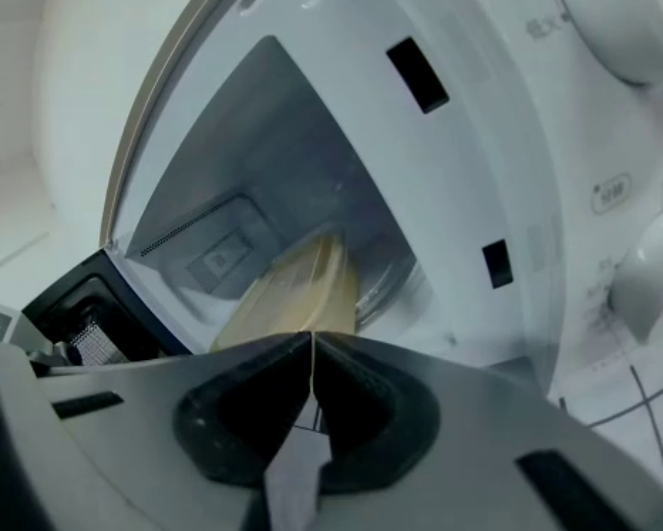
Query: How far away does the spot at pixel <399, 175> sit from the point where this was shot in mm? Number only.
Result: 71
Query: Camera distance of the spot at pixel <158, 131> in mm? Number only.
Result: 82
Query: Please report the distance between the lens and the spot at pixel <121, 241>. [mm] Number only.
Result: 171
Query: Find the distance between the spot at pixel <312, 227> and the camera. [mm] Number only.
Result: 419
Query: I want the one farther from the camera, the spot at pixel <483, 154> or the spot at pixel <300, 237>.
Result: spot at pixel <300, 237>
